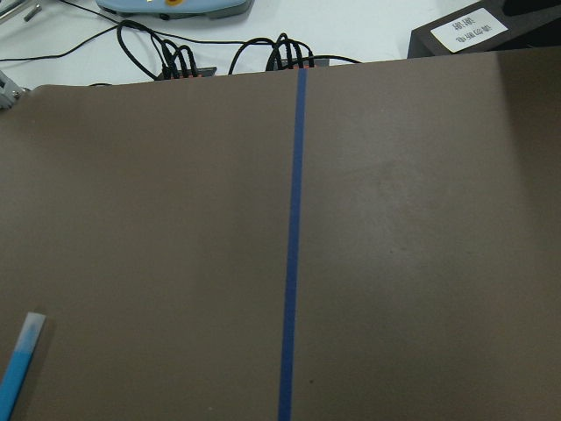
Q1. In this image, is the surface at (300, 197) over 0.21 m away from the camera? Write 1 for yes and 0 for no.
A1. 1

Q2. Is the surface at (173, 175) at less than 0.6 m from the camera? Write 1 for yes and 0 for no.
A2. 1

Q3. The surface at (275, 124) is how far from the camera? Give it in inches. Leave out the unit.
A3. 17.7

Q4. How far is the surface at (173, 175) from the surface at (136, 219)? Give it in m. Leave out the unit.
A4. 0.061

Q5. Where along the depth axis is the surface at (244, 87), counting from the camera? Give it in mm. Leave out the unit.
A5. 482

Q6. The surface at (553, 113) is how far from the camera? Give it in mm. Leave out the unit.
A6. 404

